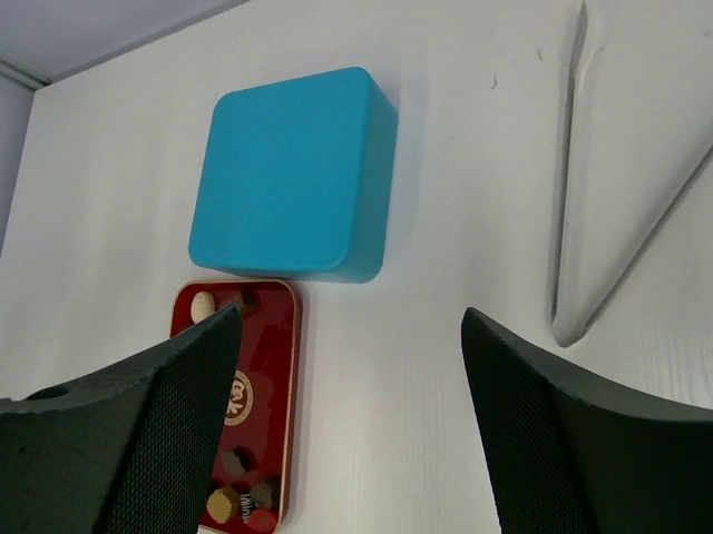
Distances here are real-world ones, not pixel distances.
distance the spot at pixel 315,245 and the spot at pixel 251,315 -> about 5.6 inches
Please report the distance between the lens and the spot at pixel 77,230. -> about 25.0 inches
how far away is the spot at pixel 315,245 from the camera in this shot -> about 14.1 inches
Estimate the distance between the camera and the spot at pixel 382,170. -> about 15.4 inches
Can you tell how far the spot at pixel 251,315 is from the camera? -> about 17.9 inches
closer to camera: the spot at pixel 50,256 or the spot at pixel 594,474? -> the spot at pixel 594,474
